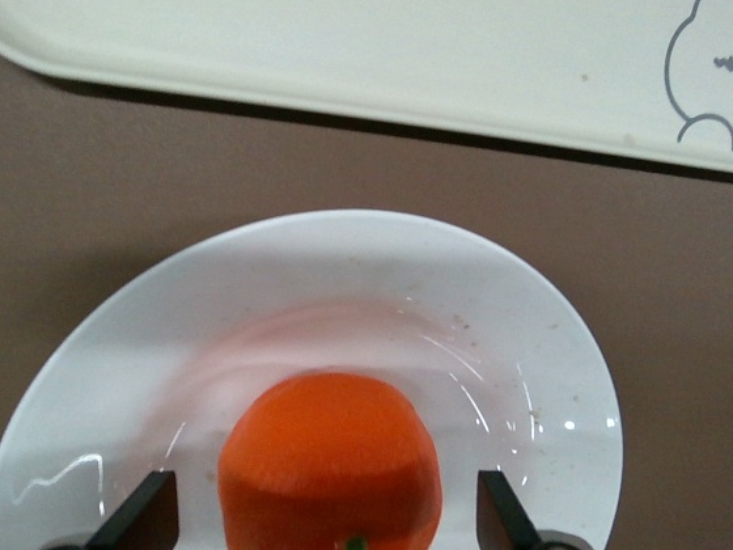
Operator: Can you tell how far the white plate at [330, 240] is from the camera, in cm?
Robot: Approx. 16.0 cm
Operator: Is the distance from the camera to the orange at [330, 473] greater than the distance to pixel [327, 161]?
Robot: No
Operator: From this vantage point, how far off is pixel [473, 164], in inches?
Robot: Approx. 7.7 in
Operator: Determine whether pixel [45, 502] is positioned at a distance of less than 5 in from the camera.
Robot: No
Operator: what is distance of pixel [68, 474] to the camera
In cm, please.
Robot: Approx. 16.0 cm
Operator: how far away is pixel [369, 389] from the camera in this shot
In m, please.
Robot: Approx. 0.169 m
